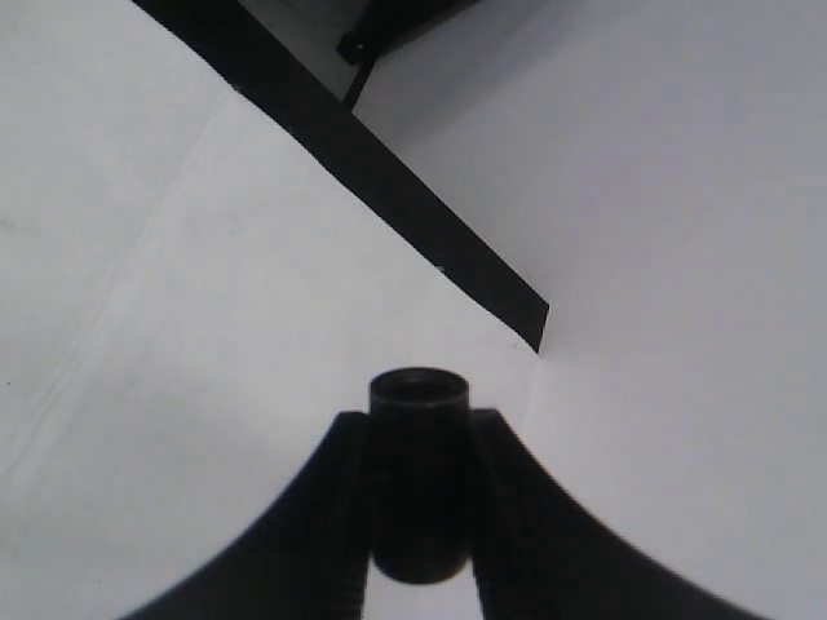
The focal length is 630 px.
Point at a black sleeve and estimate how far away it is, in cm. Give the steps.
Position in the image: (418, 491)
Edge pixels: (423, 368), (427, 584)
Span in the image = √((427 - 423)² + (584 - 368)²) = 216 px
True span ≈ 3.8 cm
Distance from the camera = focal length × true span / span in the image = 630 × 3.8 / 216 = 11.1 cm
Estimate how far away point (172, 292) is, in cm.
38.5
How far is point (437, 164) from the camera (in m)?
1.017
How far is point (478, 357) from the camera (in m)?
0.574
